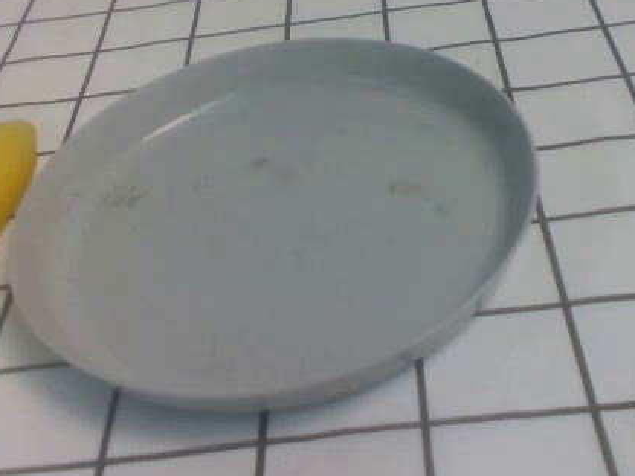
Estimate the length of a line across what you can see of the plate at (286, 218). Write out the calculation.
Physical span ≈ 19.0 cm
Edges: (14, 292), (534, 162)
Span in pixels = √((534 − 14)² + (292 − 162)²) = 536 px
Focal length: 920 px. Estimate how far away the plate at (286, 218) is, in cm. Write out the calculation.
Distance = focal length × physical span ÷ span in pixels = 920 × 19.0 ÷ 536 = 32.6 cm
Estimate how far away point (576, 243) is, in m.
0.327
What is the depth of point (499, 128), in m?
0.365
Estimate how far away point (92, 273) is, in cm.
34.3
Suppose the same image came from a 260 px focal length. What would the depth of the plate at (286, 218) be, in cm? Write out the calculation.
Distance = focal length × physical span ÷ span in pixels = 260 × 19.0 ÷ 536 = 9.2 cm
